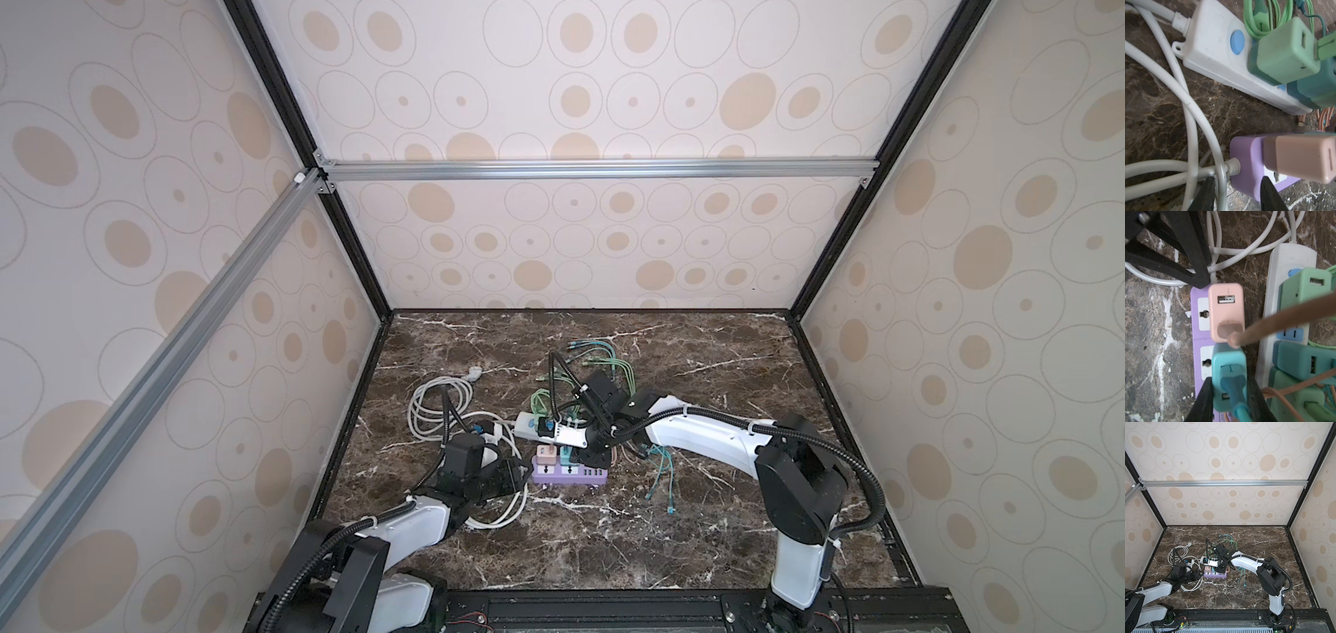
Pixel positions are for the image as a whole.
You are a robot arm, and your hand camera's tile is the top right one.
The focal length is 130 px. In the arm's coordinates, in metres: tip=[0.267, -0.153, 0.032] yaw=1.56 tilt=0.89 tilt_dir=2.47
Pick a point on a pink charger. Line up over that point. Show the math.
Pink charger: at (1302, 157)
Going straight down, the gripper lands at: (1230, 182)
Error right in the image ~ 0.026 m
Error up in the image ~ 0.020 m
Image right, in the arm's axes = (cos(yaw), sin(yaw)) = (cos(1.56), sin(1.56)) = (0.011, 1.000)
Image up, in the arm's axes = (-sin(yaw), cos(yaw)) = (-1.000, 0.011)
Move = error right * image right + error up * image up = 0.026 * (0.011, 1.000) + 0.020 * (-1.000, 0.011) = (-0.020, 0.026) m
Target = tip + move = (0.267, -0.153) + (-0.020, 0.026) = (0.247, -0.127) m
Length of the move = sqrt((-0.020)**2 + 0.026**2) = 0.033 m
Lined up already (within 0.02 m)? 0.033 >= 0.02, so no
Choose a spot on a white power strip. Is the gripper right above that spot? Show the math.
White power strip: at (1214, 50)
Going straight down, the gripper lands at: (1230, 182)
Error right in the image ~ -0.023 m
Error up in the image ~ 0.093 m
Image right, in the arm's axes = (cos(yaw), sin(yaw)) = (cos(1.56), sin(1.56)) = (0.011, 1.000)
Image up, in the arm's axes = (-sin(yaw), cos(yaw)) = (-1.000, 0.011)
Move = error right * image right + error up * image up = -0.023 * (0.011, 1.000) + 0.093 * (-1.000, 0.011) = (-0.093, -0.022) m
Target = tip + move = (0.267, -0.153) + (-0.093, -0.022) = (0.174, -0.175) m
Length of the move = sqrt((-0.093)**2 + (-0.022)**2) = 0.096 m
Lined up (within 0.02 m)? 0.096 >= 0.02, so no
